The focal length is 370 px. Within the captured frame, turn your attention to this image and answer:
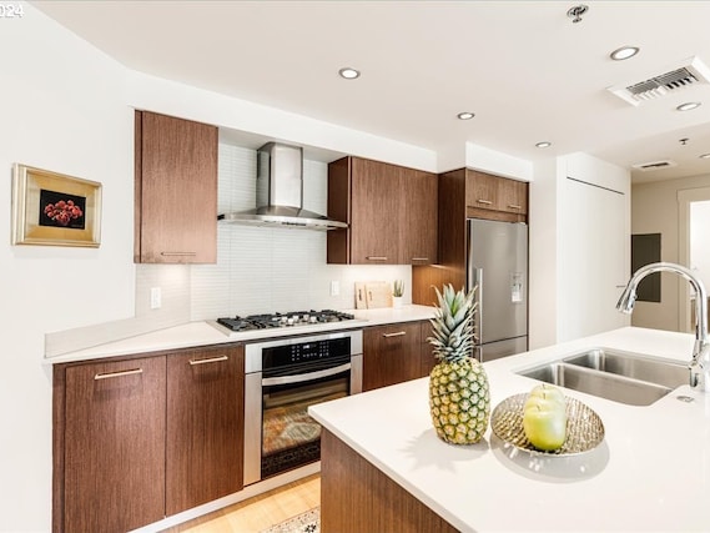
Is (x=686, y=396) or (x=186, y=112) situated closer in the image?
(x=686, y=396)

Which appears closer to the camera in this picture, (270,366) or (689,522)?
(689,522)

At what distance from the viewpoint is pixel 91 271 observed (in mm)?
1870

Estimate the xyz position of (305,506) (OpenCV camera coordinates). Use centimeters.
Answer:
(-28, 137, 213)

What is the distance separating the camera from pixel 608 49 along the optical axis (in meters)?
1.78

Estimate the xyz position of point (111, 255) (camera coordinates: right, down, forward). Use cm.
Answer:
(-128, -6, 198)

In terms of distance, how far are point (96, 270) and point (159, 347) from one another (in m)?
0.50

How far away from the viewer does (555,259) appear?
350 centimetres

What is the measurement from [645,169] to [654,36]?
10.6 ft

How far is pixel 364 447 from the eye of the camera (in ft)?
3.08

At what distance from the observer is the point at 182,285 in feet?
8.21

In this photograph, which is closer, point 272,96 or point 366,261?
point 272,96

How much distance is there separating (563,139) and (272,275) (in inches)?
105

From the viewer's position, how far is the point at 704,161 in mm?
3830

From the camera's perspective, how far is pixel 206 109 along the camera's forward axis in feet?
7.52

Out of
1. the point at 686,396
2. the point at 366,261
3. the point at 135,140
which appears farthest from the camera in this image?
the point at 366,261

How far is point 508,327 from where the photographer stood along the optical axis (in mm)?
3524

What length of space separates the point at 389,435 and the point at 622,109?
2.75 meters

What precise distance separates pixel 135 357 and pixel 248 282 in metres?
1.04

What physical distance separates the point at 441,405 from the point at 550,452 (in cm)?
27

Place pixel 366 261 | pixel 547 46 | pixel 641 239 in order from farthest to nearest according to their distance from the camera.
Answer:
pixel 641 239 > pixel 366 261 > pixel 547 46

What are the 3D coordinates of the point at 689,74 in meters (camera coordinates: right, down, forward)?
(1.83, -1.05, 1.97)

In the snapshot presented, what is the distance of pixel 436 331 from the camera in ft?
3.28
